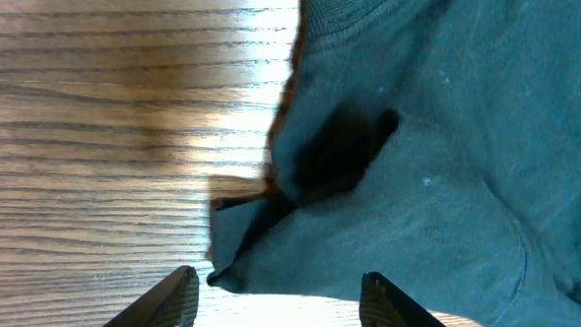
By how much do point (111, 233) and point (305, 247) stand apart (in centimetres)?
7.5

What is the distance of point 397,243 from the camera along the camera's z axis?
0.149 metres

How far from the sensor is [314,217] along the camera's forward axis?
0.430 ft

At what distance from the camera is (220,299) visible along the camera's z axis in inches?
5.61

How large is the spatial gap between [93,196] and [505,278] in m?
0.197

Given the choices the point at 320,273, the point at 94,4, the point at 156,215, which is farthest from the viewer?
the point at 320,273

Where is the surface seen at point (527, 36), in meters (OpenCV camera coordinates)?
(0.093, -0.050, 0.131)

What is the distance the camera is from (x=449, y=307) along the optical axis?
17.3 centimetres

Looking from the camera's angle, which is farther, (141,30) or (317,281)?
(317,281)

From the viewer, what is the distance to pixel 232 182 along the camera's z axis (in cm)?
12.5

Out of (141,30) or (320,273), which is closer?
(141,30)

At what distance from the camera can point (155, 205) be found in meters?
0.121

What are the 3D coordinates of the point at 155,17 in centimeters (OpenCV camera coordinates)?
(-4.2, -4.5, 10.1)

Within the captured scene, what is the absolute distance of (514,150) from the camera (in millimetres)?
149

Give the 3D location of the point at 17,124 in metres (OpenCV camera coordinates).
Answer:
(-0.087, -0.012, 0.102)

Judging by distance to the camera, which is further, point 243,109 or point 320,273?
point 320,273

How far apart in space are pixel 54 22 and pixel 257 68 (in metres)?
0.062

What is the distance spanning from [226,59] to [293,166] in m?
0.045

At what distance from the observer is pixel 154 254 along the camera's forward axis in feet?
0.420

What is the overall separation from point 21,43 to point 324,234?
12.1cm

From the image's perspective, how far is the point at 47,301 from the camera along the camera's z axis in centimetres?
12.5

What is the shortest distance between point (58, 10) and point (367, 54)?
99 mm

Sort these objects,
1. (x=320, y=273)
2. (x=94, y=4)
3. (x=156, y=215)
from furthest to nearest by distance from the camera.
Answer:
1. (x=320, y=273)
2. (x=156, y=215)
3. (x=94, y=4)
